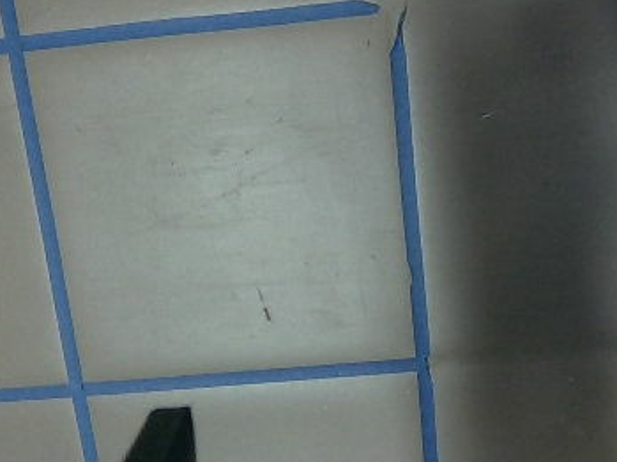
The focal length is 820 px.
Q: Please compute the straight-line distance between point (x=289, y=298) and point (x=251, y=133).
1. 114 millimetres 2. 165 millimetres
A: 1
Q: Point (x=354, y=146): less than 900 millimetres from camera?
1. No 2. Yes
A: 2
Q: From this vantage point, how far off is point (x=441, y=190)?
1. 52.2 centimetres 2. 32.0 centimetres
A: 1
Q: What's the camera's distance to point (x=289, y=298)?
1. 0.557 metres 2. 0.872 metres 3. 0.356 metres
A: 1
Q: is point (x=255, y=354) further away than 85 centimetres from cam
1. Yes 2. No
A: 2
